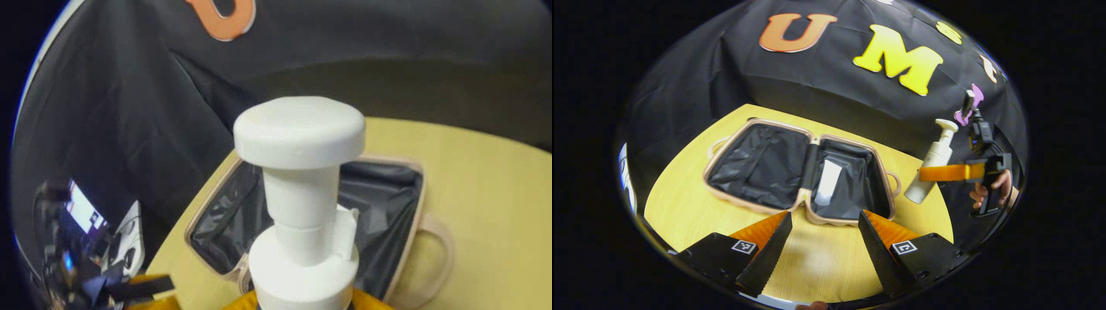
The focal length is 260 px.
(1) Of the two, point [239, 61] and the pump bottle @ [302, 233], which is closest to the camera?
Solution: the pump bottle @ [302, 233]
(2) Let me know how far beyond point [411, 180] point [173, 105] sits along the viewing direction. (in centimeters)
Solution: by 33.9 cm
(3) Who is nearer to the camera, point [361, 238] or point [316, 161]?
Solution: I'd say point [316, 161].
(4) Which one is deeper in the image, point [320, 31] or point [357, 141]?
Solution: Point [320, 31] is the farther one.
